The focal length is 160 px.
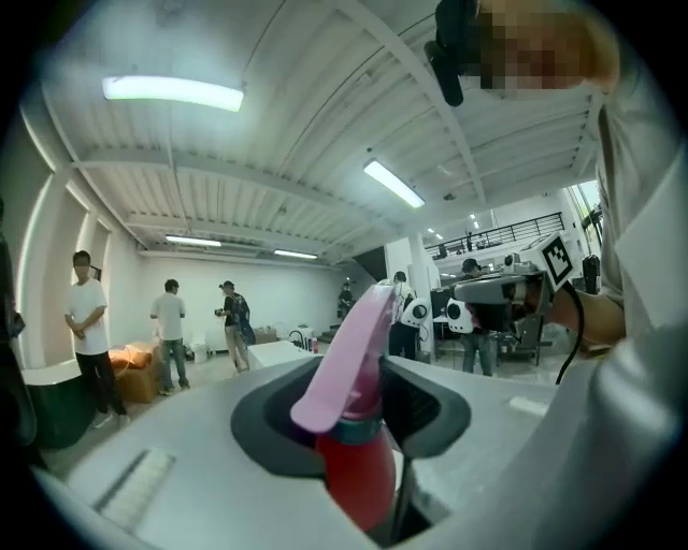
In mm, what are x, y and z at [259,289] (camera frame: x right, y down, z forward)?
(-2367, 333, 4144)

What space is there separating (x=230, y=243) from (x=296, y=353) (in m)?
3.022

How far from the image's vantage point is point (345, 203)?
8.486ft

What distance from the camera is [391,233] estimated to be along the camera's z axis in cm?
347.7

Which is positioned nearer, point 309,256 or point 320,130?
point 320,130

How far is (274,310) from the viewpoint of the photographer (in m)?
4.331

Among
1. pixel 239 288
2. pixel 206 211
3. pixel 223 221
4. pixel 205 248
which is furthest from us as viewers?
pixel 239 288

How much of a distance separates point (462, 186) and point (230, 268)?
17.441 feet

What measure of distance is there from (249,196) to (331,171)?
1.297m

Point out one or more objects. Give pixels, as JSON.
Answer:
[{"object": "bottle", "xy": [355, 452]}]

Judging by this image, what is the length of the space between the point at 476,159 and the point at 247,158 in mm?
2860

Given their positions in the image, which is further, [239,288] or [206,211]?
[239,288]

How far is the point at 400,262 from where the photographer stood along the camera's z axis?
4207 millimetres

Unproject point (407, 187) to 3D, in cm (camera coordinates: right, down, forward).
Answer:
(76.4, -111.3, 178.4)

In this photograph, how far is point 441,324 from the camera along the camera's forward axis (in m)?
2.961

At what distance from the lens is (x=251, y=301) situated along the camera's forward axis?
3956 mm

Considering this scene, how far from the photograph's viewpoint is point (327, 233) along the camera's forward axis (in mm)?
3747

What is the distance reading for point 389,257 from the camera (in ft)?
13.194
